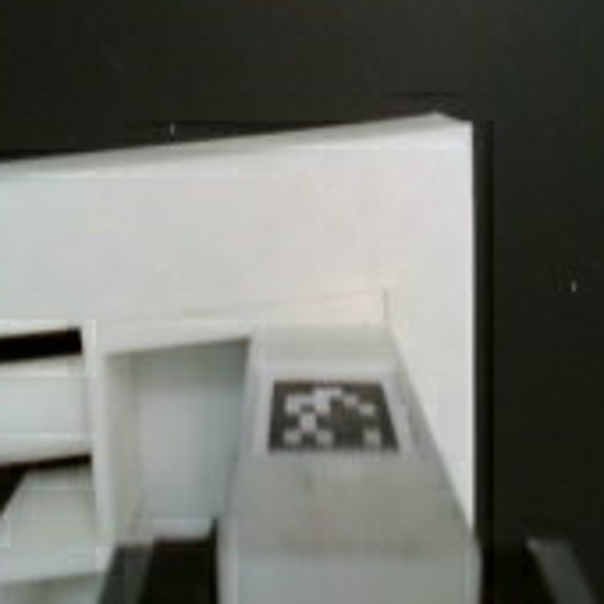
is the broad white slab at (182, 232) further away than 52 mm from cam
Yes

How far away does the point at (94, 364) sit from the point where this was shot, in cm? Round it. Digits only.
13

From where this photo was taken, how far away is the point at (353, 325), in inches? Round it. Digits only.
5

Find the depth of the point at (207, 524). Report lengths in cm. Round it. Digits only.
17

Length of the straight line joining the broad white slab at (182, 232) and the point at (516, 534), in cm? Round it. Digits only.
11

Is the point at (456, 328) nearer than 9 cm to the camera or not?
No

